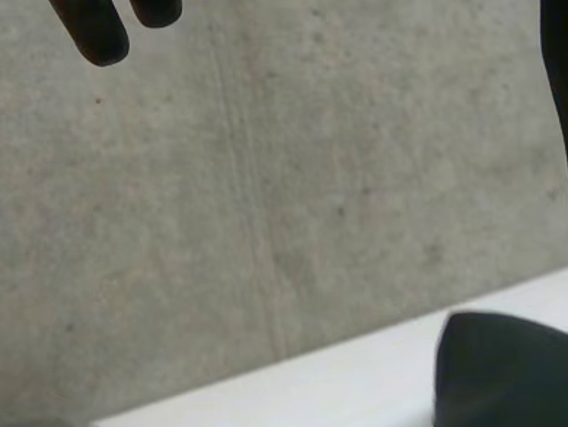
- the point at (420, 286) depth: 70 centimeters.
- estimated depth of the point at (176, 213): 61 centimeters.
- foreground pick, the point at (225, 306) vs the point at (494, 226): The point at (225, 306).
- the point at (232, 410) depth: 55 centimeters.
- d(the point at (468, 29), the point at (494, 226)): 26 centimeters.
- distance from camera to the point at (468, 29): 70 centimeters.
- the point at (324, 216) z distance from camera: 66 centimeters.
